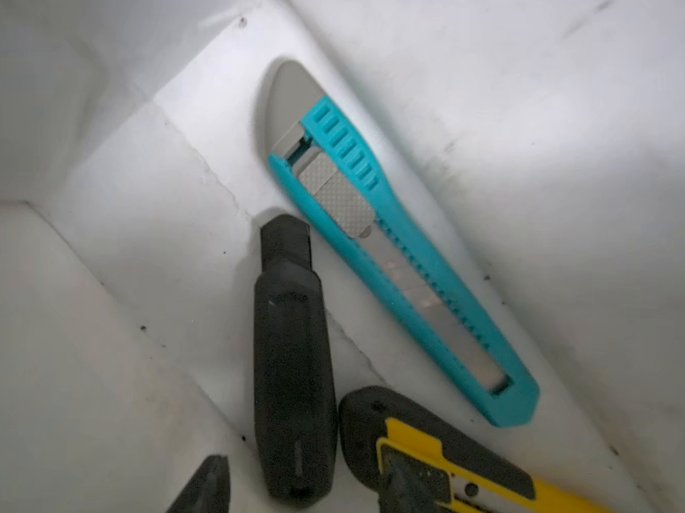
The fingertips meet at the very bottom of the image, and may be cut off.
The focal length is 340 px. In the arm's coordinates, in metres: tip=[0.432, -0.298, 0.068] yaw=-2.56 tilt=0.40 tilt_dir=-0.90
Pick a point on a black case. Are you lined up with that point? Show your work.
Black case: at (294, 372)
Spot straight below the gripper: (309, 428)
Gap right in the image ~ -0.005 m
Gap up in the image ~ 0.019 m
Image right, in the arm's axes = (cos(yaw), sin(yaw)) = (cos(-2.56), sin(-2.56)) = (-0.836, -0.549)
Image up, in the arm's axes = (-sin(yaw), cos(yaw)) = (0.549, -0.836)
Move = gap right * image right + gap up * image up = -0.005 * (-0.836, -0.549) + 0.019 * (0.549, -0.836) = (0.015, -0.013) m
Target = tip + move = (0.432, -0.298) + (0.015, -0.013) = (0.447, -0.311) m
Length of the move = sqrt(0.015**2 + (-0.013)**2) = 0.01985 m
Lined up (within 0.02 m)? 0.01985 < 0.02, so yes
